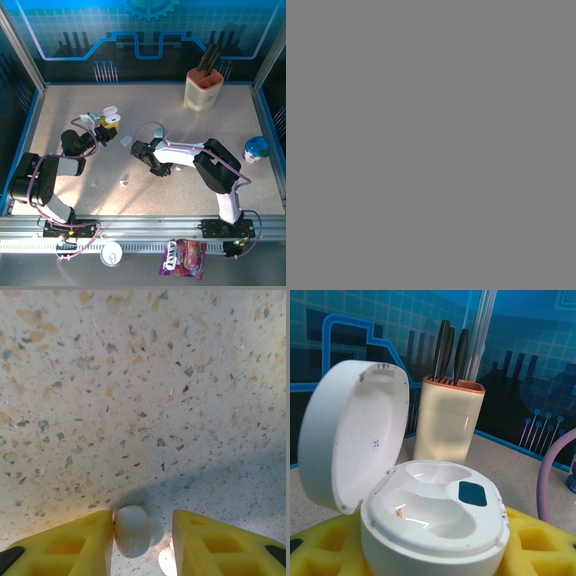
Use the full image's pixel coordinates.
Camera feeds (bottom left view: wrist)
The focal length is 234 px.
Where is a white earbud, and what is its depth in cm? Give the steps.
Location: (132, 528)
Endpoints: (119, 509), (148, 548)
Span in pixels = sqrt((148 - 119)^2 + (548 - 509)^2) = 49 px
Real span ≈ 1.8 cm
Distance from the camera = focal length * real span / span in pixels = 234 * 1.8 / 49 = 8.6 cm
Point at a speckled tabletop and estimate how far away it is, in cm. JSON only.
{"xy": [127, 379], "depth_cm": 6.7}
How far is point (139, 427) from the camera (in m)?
0.078
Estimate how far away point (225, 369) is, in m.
0.080
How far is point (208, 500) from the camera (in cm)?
11.9
